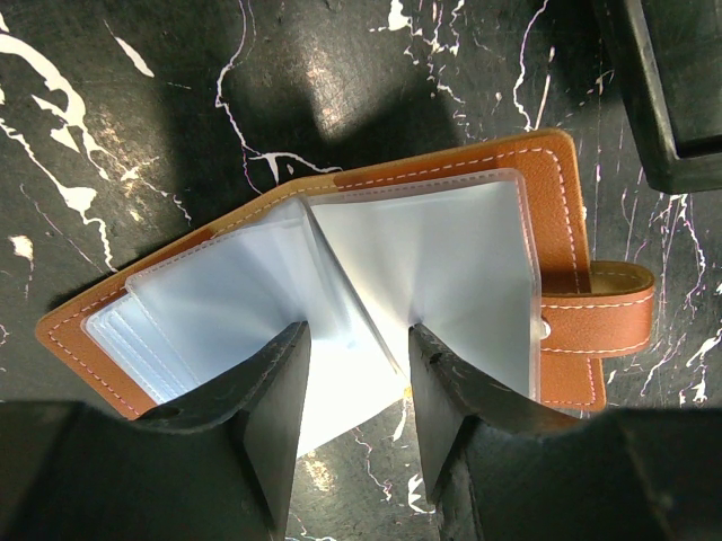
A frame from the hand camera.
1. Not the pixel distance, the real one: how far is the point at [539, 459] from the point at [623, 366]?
0.217 meters.
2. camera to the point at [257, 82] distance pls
0.115 meters.
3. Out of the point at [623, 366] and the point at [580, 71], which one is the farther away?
The point at [623, 366].
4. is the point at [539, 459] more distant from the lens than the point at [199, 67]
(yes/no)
No.
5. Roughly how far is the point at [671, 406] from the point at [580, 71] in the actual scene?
0.220 meters.
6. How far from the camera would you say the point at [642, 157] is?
0.131 meters.
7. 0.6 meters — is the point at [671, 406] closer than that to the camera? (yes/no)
Yes.
